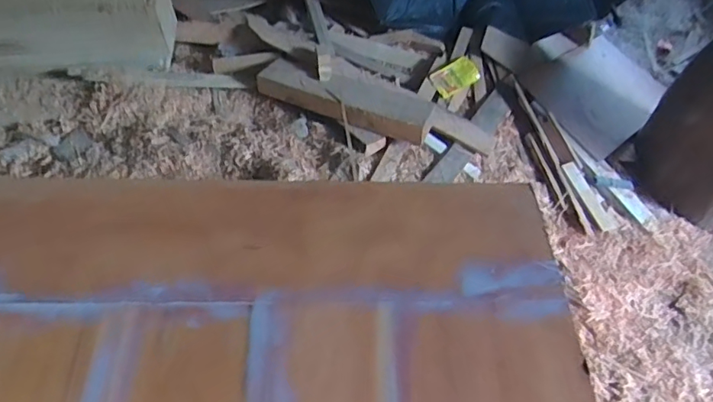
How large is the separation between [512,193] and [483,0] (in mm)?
1586

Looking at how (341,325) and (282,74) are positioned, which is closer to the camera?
(341,325)

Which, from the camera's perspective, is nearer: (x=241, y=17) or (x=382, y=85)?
(x=382, y=85)

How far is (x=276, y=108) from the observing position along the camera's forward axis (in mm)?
1733

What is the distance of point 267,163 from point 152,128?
0.39m

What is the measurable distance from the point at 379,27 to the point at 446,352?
4.968 feet

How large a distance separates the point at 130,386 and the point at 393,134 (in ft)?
3.56

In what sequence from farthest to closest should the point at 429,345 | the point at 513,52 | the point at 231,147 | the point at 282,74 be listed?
1. the point at 513,52
2. the point at 282,74
3. the point at 231,147
4. the point at 429,345

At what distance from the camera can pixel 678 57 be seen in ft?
8.07

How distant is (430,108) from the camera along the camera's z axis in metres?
1.60

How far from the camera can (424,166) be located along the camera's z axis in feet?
5.17

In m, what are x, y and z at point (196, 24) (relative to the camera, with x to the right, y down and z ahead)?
(-0.562, -0.618, 1.876)

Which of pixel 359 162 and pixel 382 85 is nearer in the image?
pixel 359 162

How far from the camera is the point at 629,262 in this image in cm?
164.9

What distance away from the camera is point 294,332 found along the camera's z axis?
2.185 feet

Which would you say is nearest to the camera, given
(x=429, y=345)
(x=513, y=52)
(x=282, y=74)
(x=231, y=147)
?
(x=429, y=345)

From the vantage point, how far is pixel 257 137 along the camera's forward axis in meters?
1.56

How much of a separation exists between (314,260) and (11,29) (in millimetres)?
1418

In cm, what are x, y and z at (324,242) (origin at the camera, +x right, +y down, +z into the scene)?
(-4.5, 5.8, 74.4)

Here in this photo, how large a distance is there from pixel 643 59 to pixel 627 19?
0.812ft

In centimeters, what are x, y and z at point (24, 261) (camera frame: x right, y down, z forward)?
(-45.2, 8.3, 72.6)

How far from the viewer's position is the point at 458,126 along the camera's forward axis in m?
1.70

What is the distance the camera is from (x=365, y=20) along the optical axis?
1938mm
